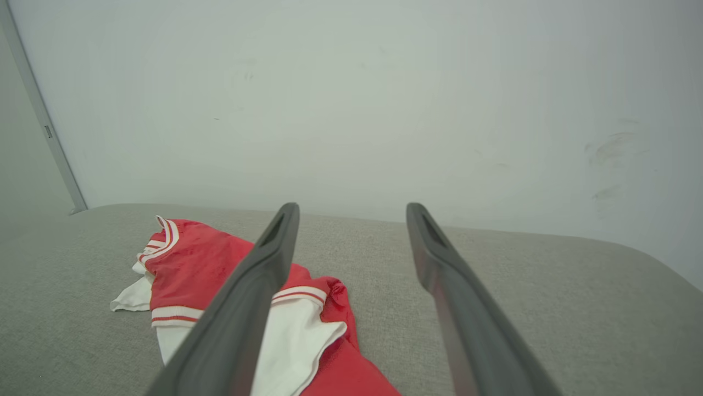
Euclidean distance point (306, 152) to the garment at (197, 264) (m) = 0.384
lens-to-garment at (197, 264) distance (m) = 0.284
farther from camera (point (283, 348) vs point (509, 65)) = point (509, 65)
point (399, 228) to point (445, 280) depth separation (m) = 0.377
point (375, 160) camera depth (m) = 0.592
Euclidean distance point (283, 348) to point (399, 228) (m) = 0.283
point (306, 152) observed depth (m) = 0.620
